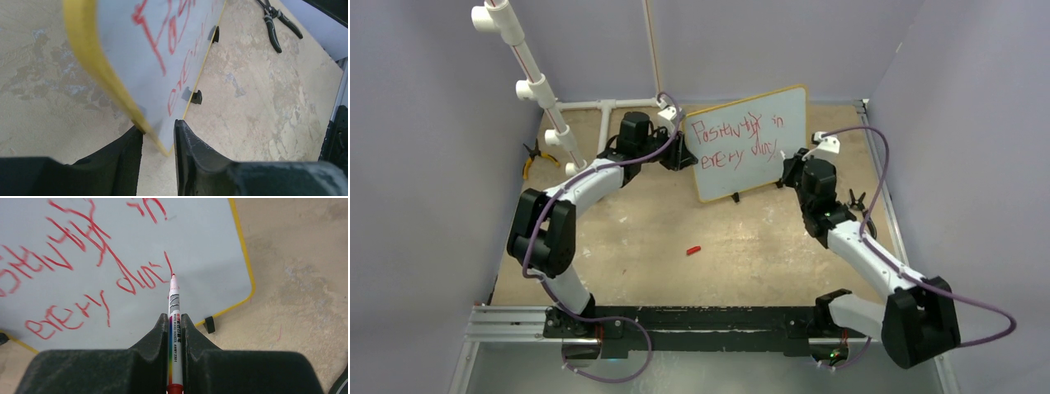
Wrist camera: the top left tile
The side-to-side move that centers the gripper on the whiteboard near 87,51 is 17 millimetres left.
